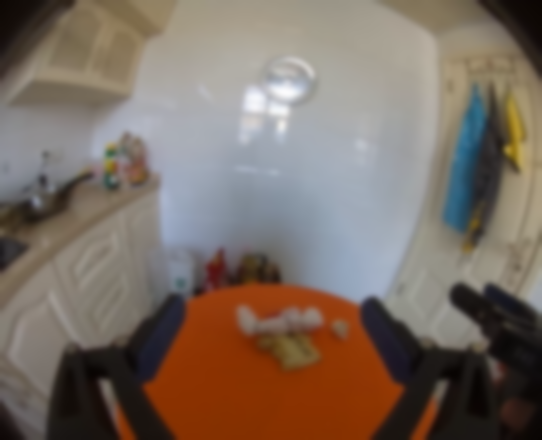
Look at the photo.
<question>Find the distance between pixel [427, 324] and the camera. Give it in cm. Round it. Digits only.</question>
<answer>102</answer>
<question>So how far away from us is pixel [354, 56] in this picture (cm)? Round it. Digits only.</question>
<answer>83</answer>
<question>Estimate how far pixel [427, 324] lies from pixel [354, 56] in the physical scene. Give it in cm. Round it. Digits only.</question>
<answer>176</answer>
